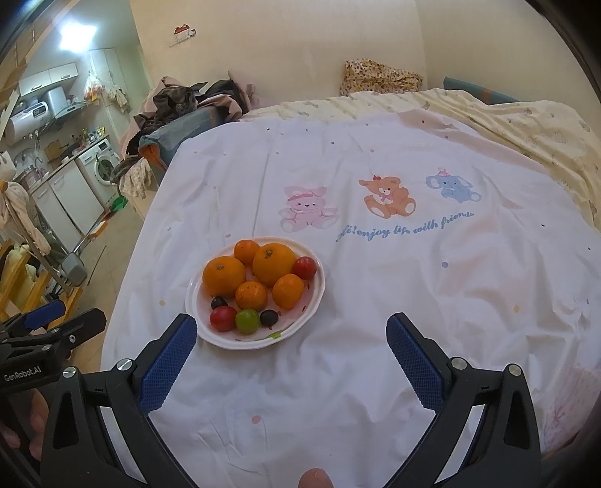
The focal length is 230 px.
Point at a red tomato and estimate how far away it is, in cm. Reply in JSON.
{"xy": [305, 268], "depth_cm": 29.8}
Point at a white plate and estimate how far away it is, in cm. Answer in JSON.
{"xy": [293, 319], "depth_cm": 27.9}
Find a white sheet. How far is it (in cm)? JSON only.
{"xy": [474, 251], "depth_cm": 27.1}
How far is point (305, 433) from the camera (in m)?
0.168
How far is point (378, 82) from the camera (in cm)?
122.7
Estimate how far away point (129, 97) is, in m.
2.045
